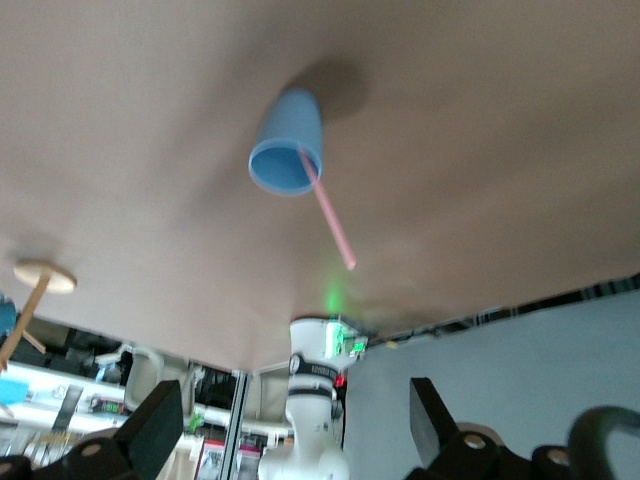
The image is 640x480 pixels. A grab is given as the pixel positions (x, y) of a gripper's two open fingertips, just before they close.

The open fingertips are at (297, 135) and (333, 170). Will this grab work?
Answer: No

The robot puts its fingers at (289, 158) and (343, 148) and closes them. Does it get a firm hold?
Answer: Yes

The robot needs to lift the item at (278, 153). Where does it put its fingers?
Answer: [[247, 144], [326, 142]]

